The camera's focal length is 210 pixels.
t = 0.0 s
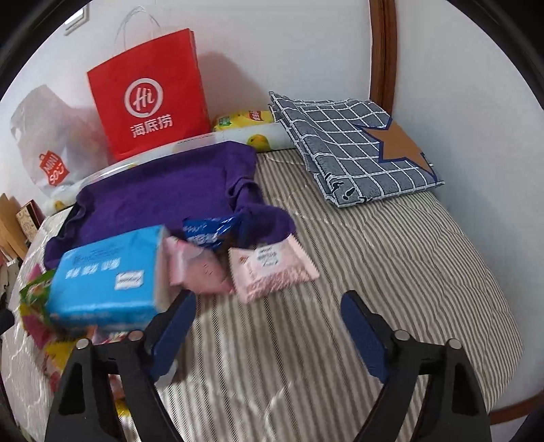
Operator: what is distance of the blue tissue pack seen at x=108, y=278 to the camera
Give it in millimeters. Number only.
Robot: 135
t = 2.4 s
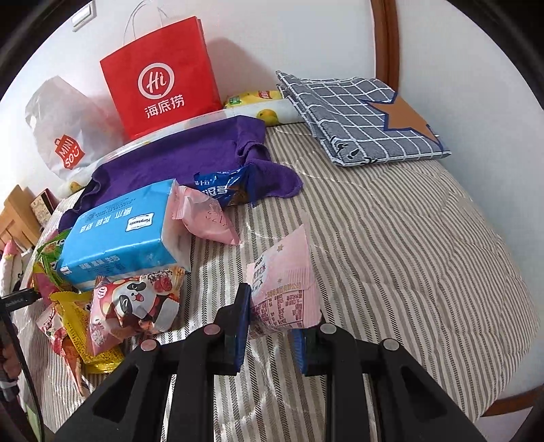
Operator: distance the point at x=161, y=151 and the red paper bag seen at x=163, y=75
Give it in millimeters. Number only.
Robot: 168
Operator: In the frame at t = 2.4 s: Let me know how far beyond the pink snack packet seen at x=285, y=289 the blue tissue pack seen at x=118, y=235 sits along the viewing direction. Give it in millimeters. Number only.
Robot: 61
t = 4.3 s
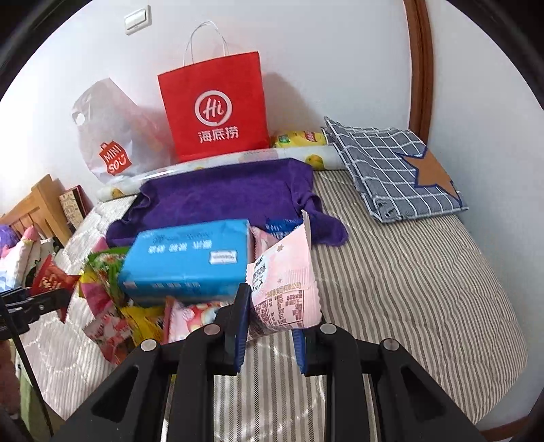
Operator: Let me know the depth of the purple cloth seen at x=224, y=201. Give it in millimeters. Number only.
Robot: 372
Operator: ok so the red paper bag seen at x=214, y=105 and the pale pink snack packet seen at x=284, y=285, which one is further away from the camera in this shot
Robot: red paper bag
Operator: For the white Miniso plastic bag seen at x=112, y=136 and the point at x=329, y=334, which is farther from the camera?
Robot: white Miniso plastic bag seen at x=112, y=136
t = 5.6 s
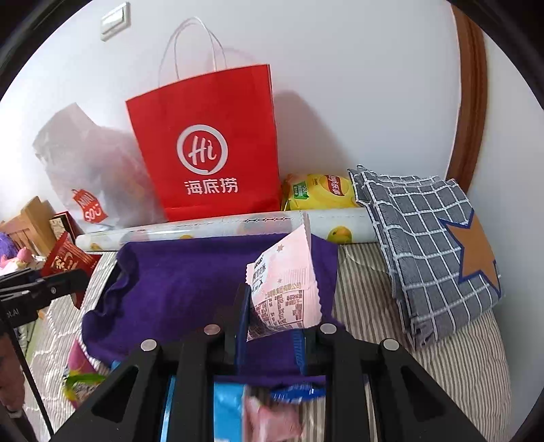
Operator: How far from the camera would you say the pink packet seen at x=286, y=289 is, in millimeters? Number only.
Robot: 86
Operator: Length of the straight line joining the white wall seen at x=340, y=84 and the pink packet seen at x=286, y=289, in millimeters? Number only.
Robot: 403
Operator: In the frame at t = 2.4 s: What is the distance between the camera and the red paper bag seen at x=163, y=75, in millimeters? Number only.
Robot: 286
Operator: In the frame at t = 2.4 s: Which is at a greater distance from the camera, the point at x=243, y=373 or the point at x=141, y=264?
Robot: point at x=141, y=264
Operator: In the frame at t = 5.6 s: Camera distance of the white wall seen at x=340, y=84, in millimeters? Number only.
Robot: 305
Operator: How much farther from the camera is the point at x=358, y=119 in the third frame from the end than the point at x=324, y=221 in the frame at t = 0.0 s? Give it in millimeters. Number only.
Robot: 46
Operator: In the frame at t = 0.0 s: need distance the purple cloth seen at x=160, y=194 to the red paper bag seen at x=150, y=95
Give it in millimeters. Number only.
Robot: 206
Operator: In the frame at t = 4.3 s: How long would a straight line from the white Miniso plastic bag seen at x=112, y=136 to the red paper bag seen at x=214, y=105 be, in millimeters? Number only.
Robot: 260
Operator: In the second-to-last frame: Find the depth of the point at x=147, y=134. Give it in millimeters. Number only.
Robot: 408
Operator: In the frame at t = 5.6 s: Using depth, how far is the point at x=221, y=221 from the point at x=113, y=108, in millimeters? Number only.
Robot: 402
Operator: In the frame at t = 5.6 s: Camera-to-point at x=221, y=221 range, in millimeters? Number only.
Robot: 326
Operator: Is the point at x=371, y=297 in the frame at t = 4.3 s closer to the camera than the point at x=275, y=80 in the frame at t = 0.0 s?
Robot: yes
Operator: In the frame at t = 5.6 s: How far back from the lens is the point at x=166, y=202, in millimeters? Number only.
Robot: 361
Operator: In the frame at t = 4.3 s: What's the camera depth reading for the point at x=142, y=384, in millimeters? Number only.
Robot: 43
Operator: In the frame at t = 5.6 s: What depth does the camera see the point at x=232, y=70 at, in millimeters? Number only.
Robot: 199
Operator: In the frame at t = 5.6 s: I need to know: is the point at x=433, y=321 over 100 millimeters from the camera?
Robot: yes
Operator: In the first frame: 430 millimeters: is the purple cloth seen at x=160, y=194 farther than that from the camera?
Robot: no
